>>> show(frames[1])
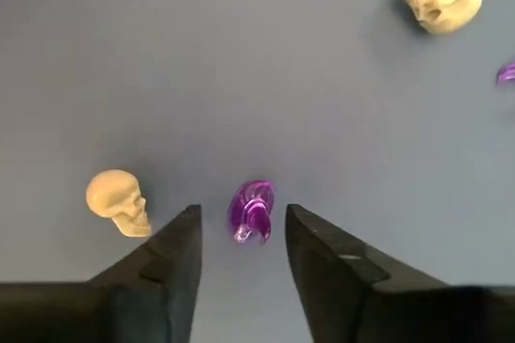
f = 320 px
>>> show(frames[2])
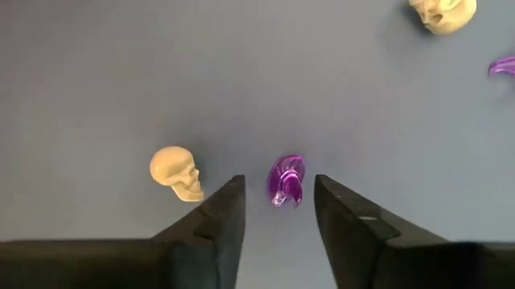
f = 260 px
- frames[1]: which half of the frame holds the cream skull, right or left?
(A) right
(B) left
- (B) left
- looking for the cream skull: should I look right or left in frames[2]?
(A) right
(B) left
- (B) left
